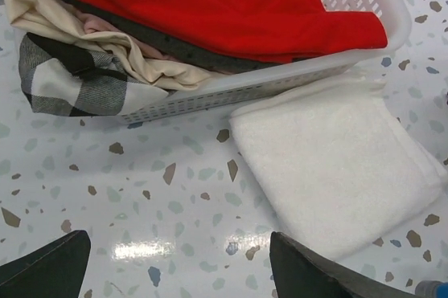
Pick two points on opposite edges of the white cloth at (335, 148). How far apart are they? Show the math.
Physical size ≈ 18.0 cm
Endpoints: (302, 87), (383, 234)
Size in pixels = √((383 - 302)² + (234 - 87)²) = 168 px
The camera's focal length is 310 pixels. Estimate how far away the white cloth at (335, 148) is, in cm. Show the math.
Depth = focal length · physical size / size in pixels = 310 · 18.0 / 168 = 33.2 cm
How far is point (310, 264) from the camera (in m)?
0.100
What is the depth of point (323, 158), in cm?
33.5
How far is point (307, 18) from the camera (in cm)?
30.4
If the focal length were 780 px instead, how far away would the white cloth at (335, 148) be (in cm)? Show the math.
Depth = focal length · physical size / size in pixels = 780 · 18.0 / 168 = 83.6 cm
